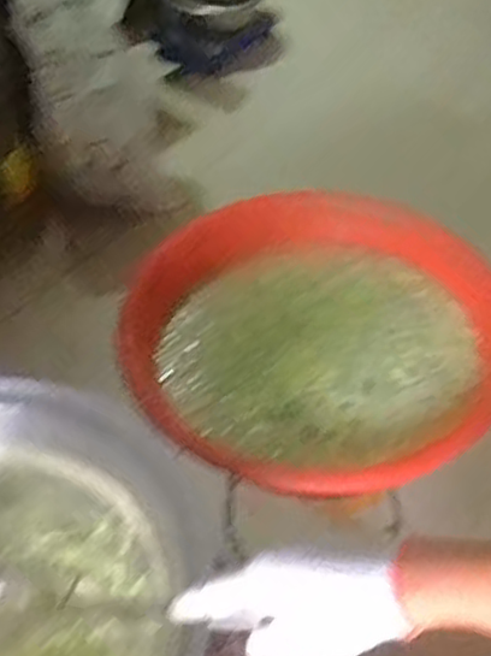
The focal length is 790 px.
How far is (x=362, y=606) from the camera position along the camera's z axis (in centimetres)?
46.1

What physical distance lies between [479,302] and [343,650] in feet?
2.721

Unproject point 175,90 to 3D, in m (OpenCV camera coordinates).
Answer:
(-0.224, -0.771, 2.610)

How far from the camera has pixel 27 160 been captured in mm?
2147

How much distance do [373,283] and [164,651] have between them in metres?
0.714

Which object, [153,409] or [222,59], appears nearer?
[153,409]

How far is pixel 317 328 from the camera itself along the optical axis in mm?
1193

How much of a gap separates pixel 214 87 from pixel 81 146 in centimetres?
74.8

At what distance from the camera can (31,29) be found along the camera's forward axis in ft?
6.581

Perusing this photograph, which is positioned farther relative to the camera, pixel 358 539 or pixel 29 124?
pixel 29 124

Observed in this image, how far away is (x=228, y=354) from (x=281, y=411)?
0.370 ft

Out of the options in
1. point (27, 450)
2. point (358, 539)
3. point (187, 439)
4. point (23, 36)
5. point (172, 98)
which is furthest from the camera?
point (172, 98)

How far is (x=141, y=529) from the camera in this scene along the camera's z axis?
2.434ft

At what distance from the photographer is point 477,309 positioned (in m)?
1.201

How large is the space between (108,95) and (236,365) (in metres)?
1.262

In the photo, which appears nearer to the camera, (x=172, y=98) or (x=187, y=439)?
(x=187, y=439)

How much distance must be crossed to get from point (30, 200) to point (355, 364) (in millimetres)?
1315

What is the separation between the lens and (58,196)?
7.237ft

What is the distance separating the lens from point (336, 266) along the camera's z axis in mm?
1244

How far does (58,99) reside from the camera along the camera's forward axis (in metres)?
2.105

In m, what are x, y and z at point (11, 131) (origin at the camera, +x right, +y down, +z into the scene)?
(-0.596, -0.503, 2.097)

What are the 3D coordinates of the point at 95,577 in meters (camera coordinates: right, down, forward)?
(-0.136, 0.228, 0.733)

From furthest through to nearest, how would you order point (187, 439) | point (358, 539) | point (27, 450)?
point (358, 539), point (187, 439), point (27, 450)
